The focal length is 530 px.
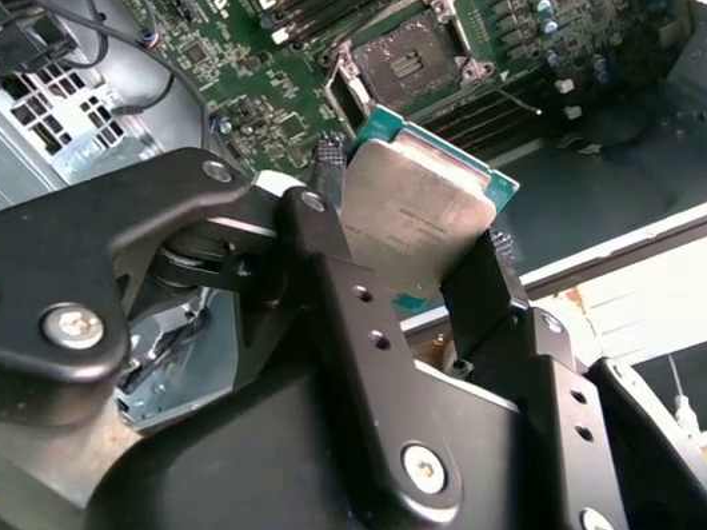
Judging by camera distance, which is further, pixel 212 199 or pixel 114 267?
pixel 212 199

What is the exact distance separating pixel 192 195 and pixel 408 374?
0.049 m

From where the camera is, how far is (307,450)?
0.216 feet

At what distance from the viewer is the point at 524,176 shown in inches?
14.12

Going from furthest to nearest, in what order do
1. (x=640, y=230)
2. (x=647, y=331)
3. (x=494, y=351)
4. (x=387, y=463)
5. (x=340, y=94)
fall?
(x=647, y=331), (x=340, y=94), (x=640, y=230), (x=494, y=351), (x=387, y=463)

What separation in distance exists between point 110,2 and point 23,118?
100 mm

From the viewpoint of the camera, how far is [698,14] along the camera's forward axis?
289mm

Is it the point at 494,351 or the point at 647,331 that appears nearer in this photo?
the point at 494,351

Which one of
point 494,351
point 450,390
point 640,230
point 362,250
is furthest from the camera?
point 640,230

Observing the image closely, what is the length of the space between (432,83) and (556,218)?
0.413 feet

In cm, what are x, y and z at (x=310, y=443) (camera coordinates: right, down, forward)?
(-0.5, 2.2, 6.7)

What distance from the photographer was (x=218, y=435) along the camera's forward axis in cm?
6.2

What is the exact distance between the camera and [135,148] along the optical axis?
0.319 meters

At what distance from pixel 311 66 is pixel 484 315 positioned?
27.3cm

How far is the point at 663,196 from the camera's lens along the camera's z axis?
0.268 m

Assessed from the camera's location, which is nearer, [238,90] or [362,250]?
[362,250]

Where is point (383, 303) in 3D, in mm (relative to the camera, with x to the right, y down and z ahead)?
(5, 6, 89)

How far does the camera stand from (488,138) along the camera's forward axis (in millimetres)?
378

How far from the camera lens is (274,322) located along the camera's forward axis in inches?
3.97

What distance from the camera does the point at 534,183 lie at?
0.347 metres

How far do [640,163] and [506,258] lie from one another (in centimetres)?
21.2

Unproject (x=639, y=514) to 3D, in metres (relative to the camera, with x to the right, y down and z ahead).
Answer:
(0.052, 0.045, 0.095)

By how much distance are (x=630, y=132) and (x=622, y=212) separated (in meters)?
0.081
